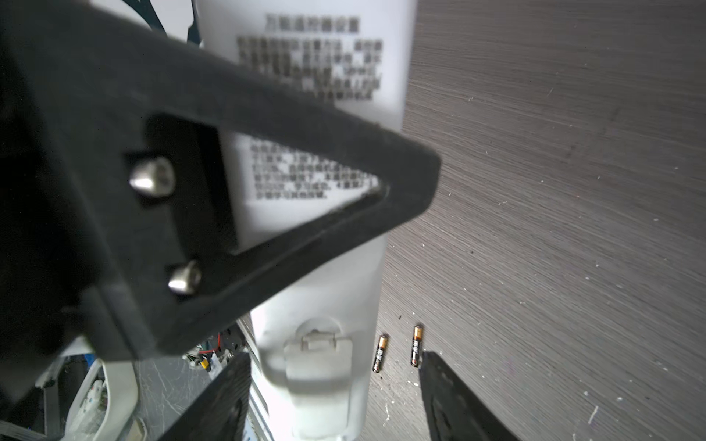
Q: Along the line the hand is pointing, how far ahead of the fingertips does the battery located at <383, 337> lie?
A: It's 17.0 centimetres.
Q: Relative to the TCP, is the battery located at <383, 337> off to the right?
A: Yes
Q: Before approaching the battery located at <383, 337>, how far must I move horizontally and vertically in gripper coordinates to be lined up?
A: Move 6.4 centimetres right and 19.1 centimetres down.
